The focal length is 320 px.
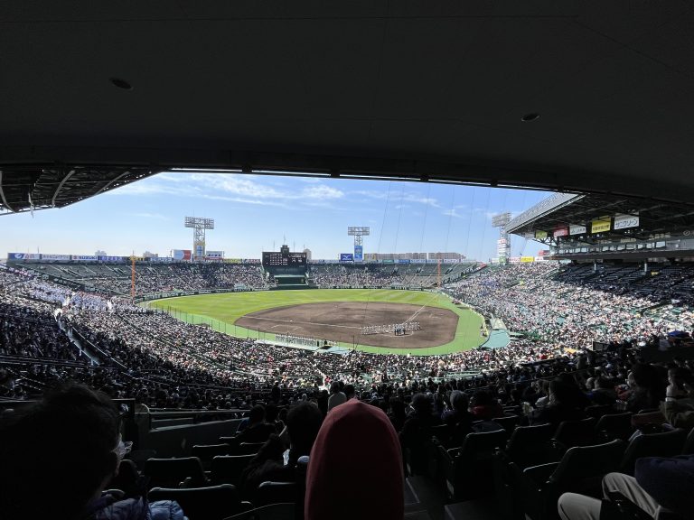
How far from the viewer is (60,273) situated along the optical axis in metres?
61.8

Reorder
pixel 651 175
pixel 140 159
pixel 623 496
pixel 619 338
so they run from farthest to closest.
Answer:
pixel 619 338, pixel 651 175, pixel 140 159, pixel 623 496

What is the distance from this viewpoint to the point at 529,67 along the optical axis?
3.45m

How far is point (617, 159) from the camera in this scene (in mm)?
6000

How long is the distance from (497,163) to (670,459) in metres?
5.38

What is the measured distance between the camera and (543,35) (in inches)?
119

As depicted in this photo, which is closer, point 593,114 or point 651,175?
point 593,114

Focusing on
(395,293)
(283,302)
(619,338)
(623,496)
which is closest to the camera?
(623,496)

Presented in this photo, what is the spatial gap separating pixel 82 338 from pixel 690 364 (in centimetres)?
2759

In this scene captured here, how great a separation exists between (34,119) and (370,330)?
3313cm

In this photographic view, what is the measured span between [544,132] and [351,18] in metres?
3.57

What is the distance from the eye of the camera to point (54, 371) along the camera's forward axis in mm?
12297

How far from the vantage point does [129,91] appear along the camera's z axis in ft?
12.1

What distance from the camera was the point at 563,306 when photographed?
115 feet

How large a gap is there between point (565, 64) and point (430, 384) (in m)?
10.5

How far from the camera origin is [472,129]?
4.81 metres

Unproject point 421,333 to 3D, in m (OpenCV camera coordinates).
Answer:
(7.67, 7.58, 33.41)

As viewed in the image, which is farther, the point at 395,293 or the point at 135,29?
the point at 395,293

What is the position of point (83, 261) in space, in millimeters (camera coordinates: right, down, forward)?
(-57440, 296, 70812)

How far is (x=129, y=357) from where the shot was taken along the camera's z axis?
17219 millimetres

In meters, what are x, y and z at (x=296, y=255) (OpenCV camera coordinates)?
(-11.64, -0.94, 75.38)

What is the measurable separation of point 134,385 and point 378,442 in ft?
42.9

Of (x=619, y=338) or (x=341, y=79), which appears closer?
(x=341, y=79)
